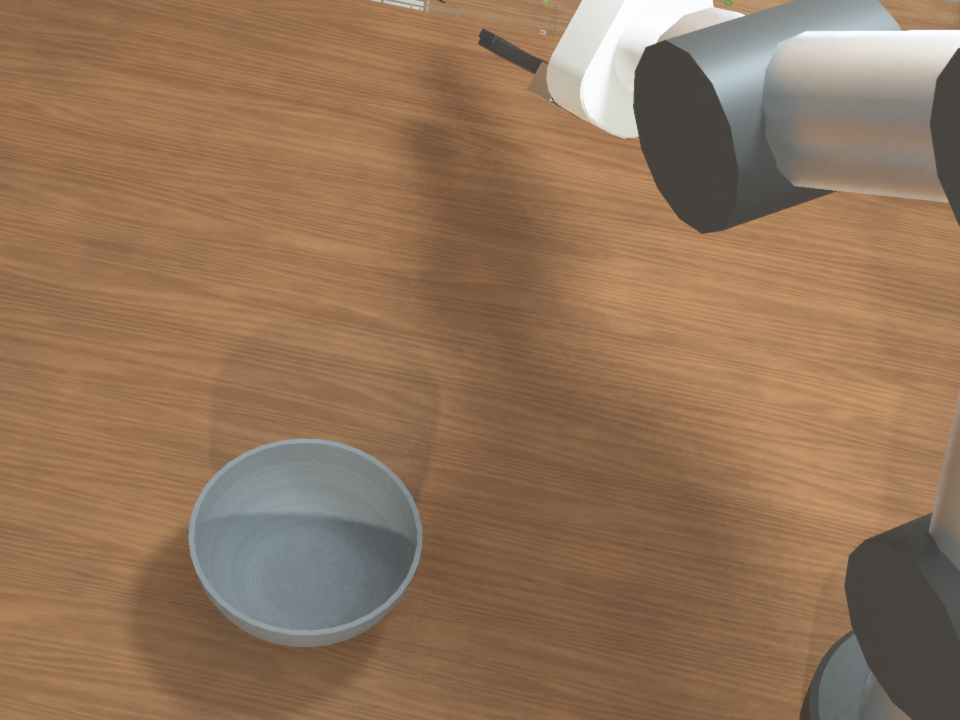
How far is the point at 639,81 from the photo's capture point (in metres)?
1.05

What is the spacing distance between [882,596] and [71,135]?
2.108ft

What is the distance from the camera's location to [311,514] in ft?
3.92

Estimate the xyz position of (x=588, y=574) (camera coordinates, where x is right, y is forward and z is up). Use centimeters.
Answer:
(6.2, 119.6, -12.3)

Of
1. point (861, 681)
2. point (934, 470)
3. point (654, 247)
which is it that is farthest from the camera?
point (654, 247)

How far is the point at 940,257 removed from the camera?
1369mm

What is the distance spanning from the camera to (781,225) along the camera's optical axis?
137.5 centimetres

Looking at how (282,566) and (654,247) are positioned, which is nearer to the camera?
(282,566)

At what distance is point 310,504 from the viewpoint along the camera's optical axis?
1194mm

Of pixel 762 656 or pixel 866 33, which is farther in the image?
pixel 762 656

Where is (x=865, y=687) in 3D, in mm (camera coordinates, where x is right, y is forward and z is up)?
(207, 1122, -176)

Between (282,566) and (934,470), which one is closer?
(282,566)

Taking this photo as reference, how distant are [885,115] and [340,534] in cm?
43.9

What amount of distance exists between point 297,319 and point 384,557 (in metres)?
0.19

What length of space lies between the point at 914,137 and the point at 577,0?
586 millimetres

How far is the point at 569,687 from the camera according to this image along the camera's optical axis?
3.775 feet

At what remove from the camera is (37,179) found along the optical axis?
4.413ft

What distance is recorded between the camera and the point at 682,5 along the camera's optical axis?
3.787 feet

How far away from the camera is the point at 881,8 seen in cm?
102.1

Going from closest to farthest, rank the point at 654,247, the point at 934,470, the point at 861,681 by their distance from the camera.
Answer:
the point at 861,681 < the point at 934,470 < the point at 654,247

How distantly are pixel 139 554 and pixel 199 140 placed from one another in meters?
0.32

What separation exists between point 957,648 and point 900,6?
56.4 cm

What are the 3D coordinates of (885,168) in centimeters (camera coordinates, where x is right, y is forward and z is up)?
(17.7, 91.3, 8.4)
